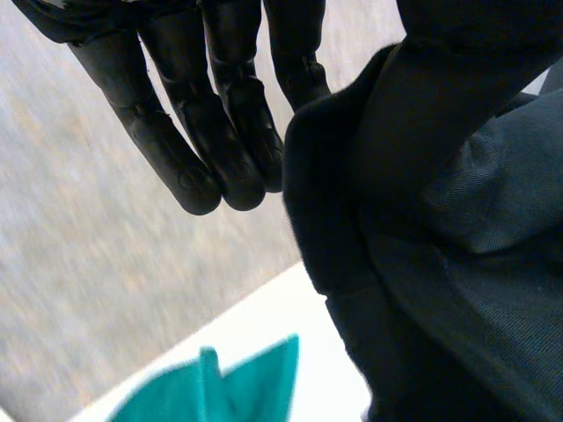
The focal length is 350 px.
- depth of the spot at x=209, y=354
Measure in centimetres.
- About 42.4 cm.
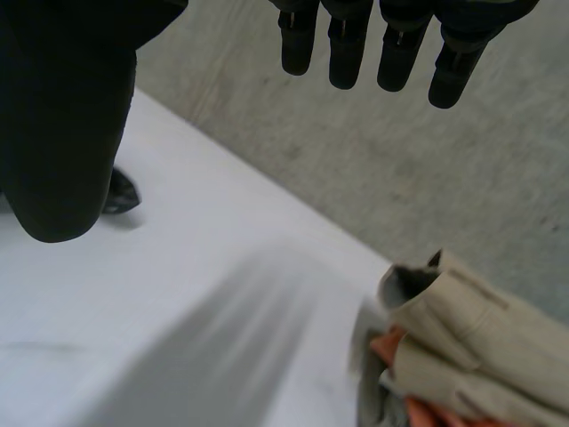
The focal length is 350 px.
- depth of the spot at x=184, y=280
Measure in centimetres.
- About 33.1 cm.
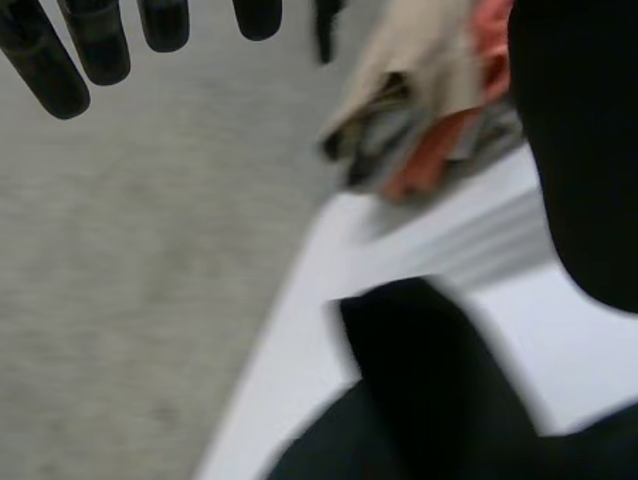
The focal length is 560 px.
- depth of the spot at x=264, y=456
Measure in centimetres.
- About 52.7 cm.
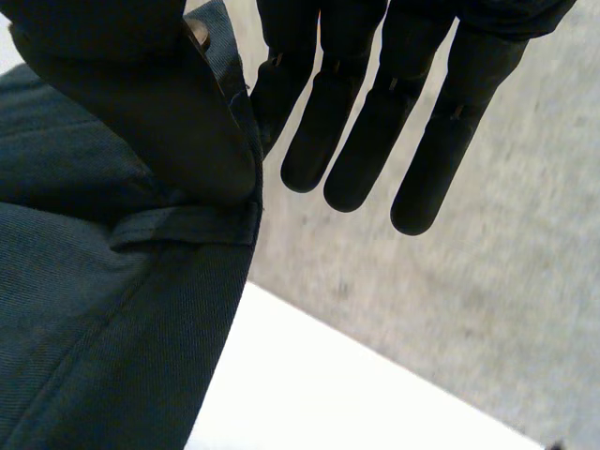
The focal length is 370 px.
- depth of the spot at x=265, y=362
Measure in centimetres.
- About 47.0 cm.
